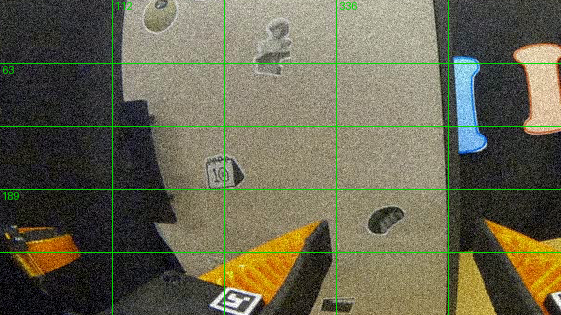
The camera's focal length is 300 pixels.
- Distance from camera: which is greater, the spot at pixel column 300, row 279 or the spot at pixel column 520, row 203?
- the spot at pixel column 520, row 203
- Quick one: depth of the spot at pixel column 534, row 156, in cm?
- 57 cm
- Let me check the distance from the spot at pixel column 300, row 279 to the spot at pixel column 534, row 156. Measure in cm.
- 81 cm
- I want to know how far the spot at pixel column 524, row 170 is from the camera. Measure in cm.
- 59 cm
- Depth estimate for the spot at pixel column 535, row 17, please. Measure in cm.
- 47 cm
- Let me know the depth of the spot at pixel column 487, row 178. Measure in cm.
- 64 cm
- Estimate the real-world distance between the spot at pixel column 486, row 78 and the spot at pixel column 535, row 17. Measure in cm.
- 27 cm
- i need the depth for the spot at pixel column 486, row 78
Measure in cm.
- 58 cm
